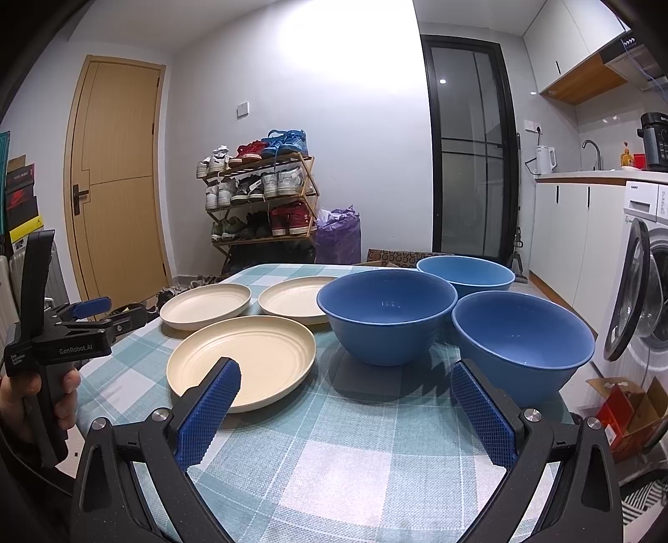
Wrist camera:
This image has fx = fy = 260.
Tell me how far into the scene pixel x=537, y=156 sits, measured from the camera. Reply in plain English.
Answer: 1.4 m or so.
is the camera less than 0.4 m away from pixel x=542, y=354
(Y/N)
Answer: Y
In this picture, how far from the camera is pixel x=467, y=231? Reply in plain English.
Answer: It's about 1.9 m away.
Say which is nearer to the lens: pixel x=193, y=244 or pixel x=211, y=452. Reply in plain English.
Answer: Pixel x=211, y=452 is closer.
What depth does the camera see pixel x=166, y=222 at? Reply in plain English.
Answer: Approximately 1.8 m.
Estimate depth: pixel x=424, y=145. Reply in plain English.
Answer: Its depth is about 1.2 m.
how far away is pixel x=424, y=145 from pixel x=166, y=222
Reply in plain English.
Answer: Roughly 2.1 m in a straight line.
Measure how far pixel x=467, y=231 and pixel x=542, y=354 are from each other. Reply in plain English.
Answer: That's roughly 1.9 m.
